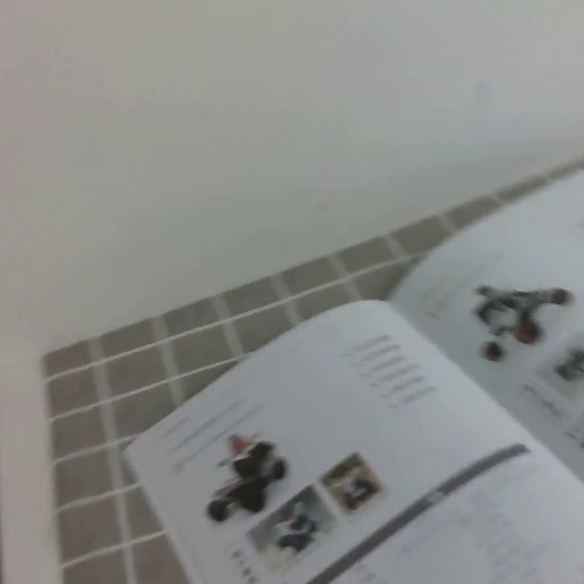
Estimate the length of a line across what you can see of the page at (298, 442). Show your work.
Physical span ≈ 26.2 cm
Opposite edges: (135, 442), (537, 442)
Apparent span = 537 - 135 = 402 px
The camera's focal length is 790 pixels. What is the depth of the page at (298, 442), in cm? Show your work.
Distance = focal length · physical span / apparent span = 790 · 26.2 / 402 = 51.5 cm
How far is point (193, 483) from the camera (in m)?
0.503
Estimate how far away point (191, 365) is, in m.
0.579
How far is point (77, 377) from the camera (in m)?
0.590
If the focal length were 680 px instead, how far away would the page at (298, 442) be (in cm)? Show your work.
Distance = focal length · physical span / apparent span = 680 · 26.2 / 402 = 44.3 cm
